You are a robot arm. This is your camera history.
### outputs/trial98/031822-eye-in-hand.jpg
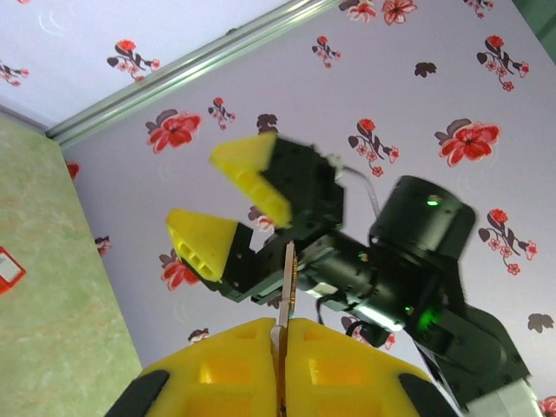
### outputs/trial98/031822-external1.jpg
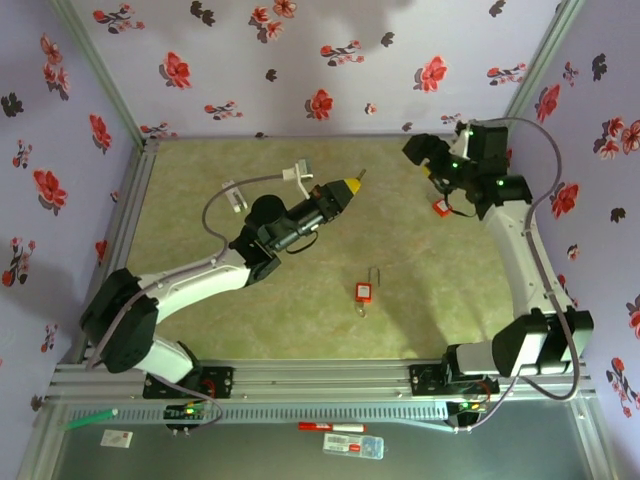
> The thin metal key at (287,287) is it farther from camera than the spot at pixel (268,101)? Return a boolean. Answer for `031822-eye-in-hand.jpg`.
false
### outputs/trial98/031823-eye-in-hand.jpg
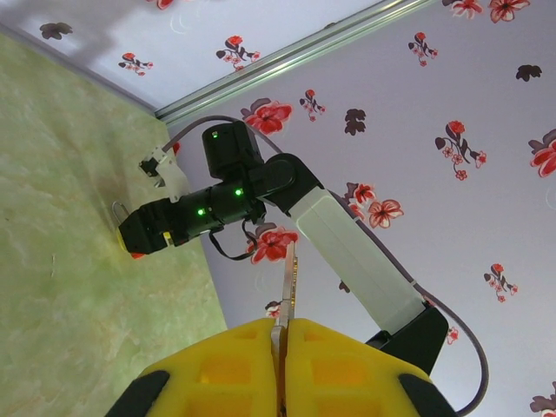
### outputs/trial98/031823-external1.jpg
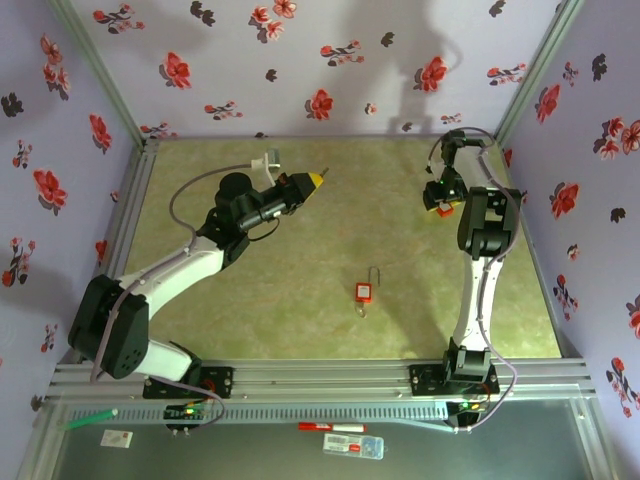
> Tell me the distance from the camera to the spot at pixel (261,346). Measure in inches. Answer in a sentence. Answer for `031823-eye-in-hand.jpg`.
The spot at pixel (261,346) appears at a camera distance of 2.9 in.
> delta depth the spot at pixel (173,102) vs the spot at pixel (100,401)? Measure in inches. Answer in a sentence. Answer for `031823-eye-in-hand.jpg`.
From the viewpoint, the spot at pixel (173,102) is farther than the spot at pixel (100,401) by approximately 16.2 in.
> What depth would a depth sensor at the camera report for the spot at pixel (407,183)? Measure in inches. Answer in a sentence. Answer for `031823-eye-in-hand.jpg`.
The range from the camera to the spot at pixel (407,183) is 26.9 in.
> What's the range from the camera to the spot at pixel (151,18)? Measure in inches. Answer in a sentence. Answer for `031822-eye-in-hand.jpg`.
From the lens, the spot at pixel (151,18) is about 22.4 in away.
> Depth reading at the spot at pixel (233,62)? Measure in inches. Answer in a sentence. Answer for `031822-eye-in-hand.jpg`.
The camera's distance to the spot at pixel (233,62) comes out to 27.8 in.
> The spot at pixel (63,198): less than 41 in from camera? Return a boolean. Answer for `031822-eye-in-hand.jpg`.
true
